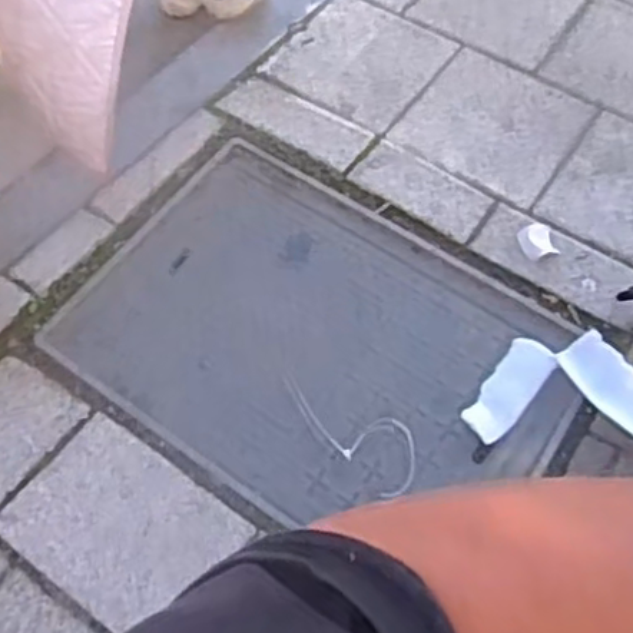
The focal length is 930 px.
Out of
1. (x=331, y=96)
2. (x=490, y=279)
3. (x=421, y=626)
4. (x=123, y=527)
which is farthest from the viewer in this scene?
(x=331, y=96)

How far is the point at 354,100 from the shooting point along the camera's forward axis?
55.91 inches

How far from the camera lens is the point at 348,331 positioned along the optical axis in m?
1.25

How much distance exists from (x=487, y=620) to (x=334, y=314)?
937 mm

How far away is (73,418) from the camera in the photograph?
1.17 m

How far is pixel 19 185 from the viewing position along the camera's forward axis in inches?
52.90

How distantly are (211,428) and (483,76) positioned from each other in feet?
2.30

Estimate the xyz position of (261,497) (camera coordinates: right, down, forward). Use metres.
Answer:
(-0.064, 0.205, 1.144)

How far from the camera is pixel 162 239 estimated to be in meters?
1.31

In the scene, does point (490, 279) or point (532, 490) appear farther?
point (490, 279)

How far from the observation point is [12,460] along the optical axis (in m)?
1.14

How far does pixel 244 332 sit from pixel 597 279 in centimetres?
48.2

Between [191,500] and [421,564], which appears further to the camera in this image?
[191,500]

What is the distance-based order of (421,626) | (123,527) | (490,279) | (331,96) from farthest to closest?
(331,96) → (490,279) → (123,527) → (421,626)

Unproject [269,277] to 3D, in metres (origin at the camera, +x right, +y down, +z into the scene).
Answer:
(-0.064, -0.058, 1.293)

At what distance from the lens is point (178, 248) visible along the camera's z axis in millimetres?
1310

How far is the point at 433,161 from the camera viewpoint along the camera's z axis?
1.36 m

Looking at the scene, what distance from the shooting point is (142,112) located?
1.40 metres

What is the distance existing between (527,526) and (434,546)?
0.03 metres

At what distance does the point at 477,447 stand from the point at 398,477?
0.333ft

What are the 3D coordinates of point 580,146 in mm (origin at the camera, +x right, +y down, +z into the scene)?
(400, -257, 1374)

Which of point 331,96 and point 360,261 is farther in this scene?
point 331,96

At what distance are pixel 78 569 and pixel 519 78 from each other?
3.108 feet
